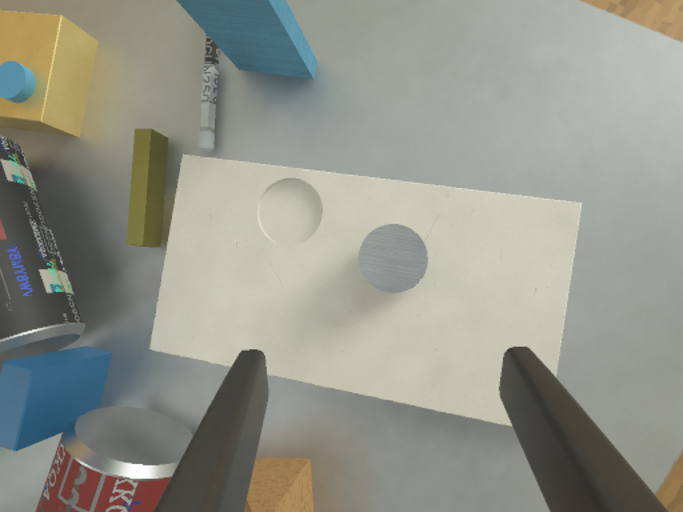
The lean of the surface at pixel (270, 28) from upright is 0°.
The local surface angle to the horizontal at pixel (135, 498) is 41°.
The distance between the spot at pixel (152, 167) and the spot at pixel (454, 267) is 17.5cm.
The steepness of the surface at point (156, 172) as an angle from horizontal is 90°.
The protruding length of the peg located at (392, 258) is 2.4cm.
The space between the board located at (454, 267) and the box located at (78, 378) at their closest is 2.9cm.
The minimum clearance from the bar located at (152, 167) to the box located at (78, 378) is 6.6cm.
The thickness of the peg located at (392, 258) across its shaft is 3.2cm.
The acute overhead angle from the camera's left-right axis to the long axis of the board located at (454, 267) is 9°.
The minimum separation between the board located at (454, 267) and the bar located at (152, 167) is 0.9cm.
